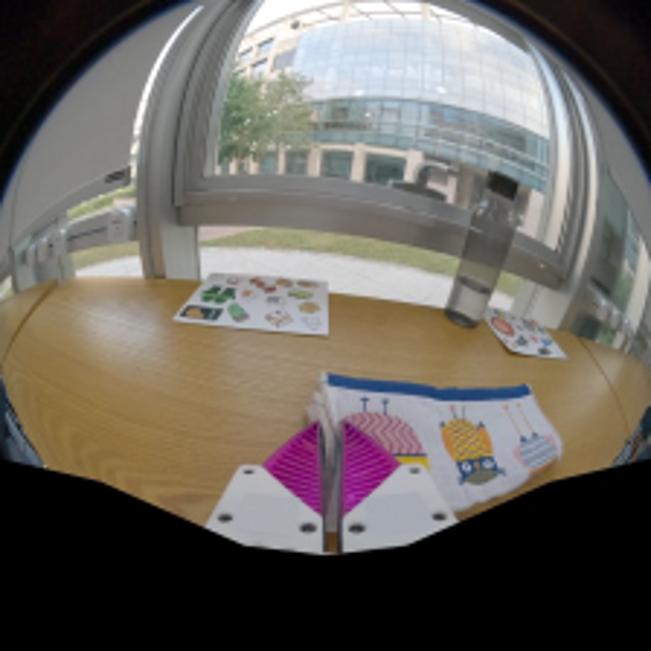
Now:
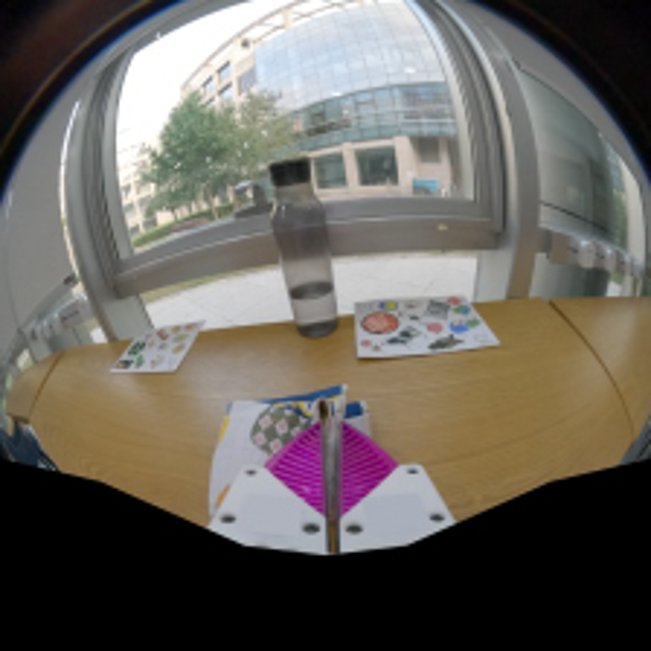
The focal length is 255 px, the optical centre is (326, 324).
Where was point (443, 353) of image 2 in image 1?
[547, 357]
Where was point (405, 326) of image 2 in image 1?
[519, 334]
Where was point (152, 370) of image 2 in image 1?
[278, 329]
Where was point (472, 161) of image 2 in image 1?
[561, 222]
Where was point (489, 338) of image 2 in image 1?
[561, 354]
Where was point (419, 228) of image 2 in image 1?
[528, 259]
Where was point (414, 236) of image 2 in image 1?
[522, 264]
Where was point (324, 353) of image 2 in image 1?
[482, 342]
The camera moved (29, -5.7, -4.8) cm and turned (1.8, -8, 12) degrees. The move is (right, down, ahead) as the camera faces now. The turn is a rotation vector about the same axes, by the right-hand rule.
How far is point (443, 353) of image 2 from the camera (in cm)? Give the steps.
Same point in image 1: (547, 357)
Lens distortion: too large to triangulate
Depth ≈ 31.1 cm
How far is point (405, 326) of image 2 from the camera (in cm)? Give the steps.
Same point in image 1: (519, 334)
Lens distortion: too large to triangulate
Depth ≈ 36.9 cm
